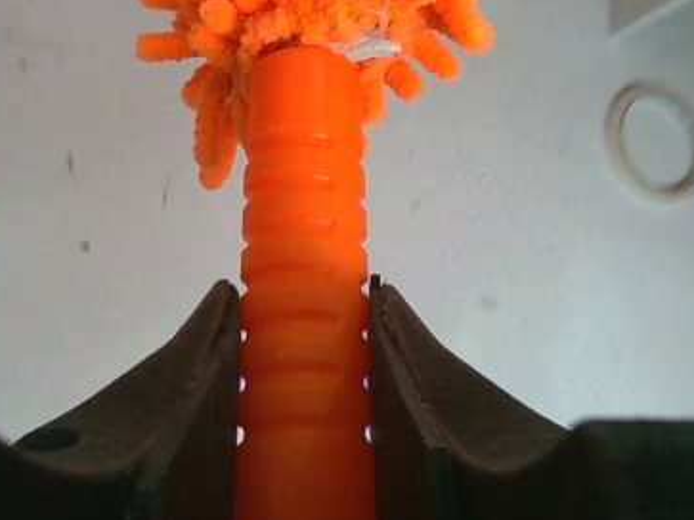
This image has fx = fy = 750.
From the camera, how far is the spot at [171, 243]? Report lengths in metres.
It's roughly 0.432 metres from the lens.
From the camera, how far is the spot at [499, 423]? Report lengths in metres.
It's roughly 0.081 metres from the lens.
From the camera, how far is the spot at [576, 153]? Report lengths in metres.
It's roughly 0.552 metres from the lens.
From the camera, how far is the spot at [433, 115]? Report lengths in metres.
It's roughly 0.510 metres from the lens.
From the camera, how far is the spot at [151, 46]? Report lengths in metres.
It's roughly 0.173 metres from the lens.
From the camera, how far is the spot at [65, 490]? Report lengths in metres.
It's roughly 0.045 metres from the lens.
